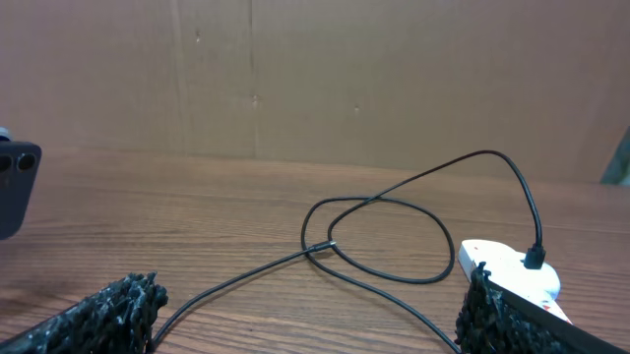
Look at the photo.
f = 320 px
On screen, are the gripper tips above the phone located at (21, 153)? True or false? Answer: False
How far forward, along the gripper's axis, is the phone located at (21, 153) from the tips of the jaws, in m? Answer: ~0.148 metres
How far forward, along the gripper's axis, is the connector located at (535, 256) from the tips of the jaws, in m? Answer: ~0.158 metres
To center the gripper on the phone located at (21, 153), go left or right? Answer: Left
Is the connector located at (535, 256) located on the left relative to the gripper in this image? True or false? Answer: False
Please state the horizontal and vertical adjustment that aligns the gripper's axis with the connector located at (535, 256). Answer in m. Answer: Right: 0.199 metres, then down: 0.113 metres
